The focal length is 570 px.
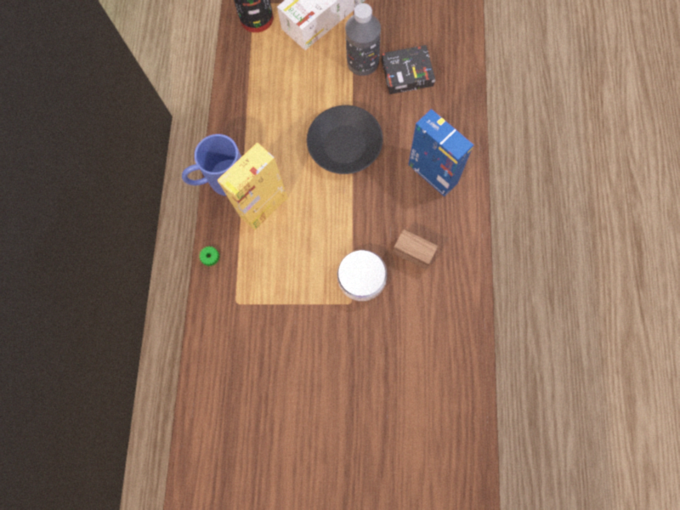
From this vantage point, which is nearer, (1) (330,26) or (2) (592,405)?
(1) (330,26)

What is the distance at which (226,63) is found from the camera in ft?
3.69

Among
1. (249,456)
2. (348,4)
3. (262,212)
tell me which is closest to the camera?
(249,456)

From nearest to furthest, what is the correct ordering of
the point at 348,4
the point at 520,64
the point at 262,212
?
the point at 262,212 < the point at 348,4 < the point at 520,64

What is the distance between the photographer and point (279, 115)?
1089mm

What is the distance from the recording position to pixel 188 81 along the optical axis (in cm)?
189.5

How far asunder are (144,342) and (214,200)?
0.79m

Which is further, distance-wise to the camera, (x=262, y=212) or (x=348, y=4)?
(x=348, y=4)

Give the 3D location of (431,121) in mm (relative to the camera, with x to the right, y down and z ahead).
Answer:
(145, -212, 900)

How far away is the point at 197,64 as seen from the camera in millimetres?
1911

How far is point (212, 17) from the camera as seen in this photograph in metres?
1.96

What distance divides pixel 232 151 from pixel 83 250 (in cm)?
51.4

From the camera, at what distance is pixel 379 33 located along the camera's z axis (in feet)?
3.32

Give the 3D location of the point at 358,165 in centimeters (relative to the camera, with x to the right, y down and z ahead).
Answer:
(3.3, -16.4, 104.0)

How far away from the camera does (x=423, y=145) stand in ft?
3.08

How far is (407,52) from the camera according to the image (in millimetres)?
1084

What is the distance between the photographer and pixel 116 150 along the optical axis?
57.44 inches

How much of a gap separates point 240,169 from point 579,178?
1250 millimetres

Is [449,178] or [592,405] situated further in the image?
[592,405]

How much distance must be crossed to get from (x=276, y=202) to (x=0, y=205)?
488mm

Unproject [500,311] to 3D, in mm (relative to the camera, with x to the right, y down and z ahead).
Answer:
(465, 164, 1646)

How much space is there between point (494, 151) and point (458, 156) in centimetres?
96.5

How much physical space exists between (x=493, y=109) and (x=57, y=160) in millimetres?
1286
